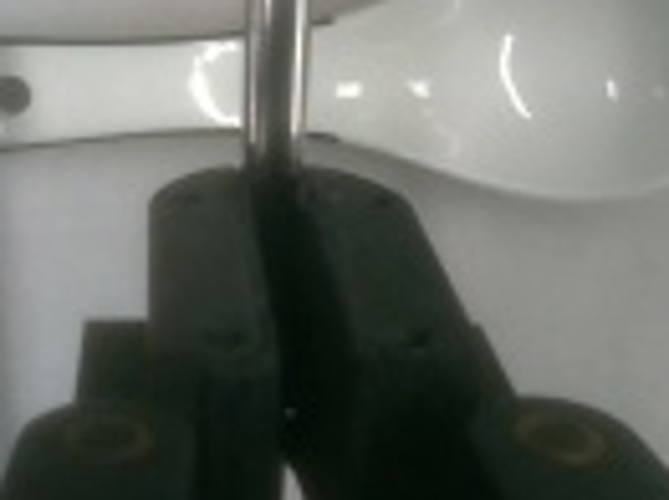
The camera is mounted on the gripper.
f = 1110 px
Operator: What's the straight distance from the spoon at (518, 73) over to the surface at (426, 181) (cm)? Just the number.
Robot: 2.4
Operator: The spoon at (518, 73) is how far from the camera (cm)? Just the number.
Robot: 18.2
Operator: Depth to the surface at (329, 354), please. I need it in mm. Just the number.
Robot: 80
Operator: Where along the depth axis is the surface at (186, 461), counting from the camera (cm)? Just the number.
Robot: 6.6
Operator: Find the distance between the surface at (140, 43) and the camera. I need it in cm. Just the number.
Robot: 16.3
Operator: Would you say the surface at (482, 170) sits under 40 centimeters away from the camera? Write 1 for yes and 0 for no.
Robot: 1
